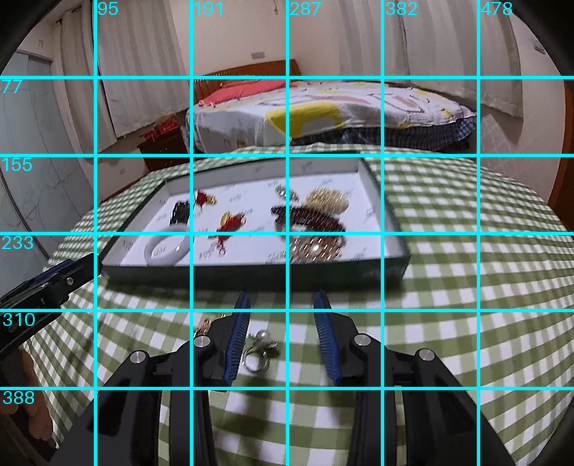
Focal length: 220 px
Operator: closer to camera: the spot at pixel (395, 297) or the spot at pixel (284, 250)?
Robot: the spot at pixel (395, 297)
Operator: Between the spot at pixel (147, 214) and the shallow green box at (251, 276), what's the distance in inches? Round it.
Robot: 9 in
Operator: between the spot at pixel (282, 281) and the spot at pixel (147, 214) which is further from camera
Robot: the spot at pixel (147, 214)
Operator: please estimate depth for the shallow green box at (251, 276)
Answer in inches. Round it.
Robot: 6 in
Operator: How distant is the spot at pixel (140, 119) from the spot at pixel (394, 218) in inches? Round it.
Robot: 96 in
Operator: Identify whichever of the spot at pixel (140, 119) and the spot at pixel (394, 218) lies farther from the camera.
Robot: the spot at pixel (140, 119)
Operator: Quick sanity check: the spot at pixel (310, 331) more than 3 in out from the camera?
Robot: yes
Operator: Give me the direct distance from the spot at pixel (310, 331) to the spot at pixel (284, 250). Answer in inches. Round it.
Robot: 3 in
